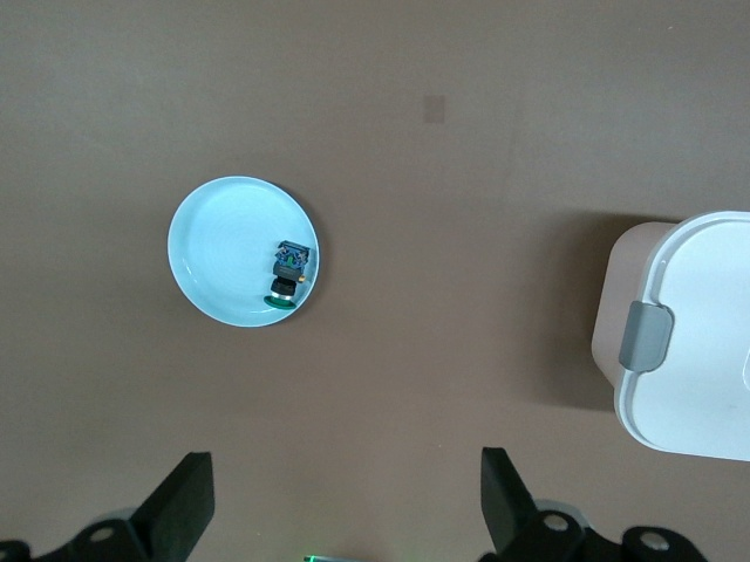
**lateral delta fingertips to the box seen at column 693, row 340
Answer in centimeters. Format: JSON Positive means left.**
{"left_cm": -29.1}

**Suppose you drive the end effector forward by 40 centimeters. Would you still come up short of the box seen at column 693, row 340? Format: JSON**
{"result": false}

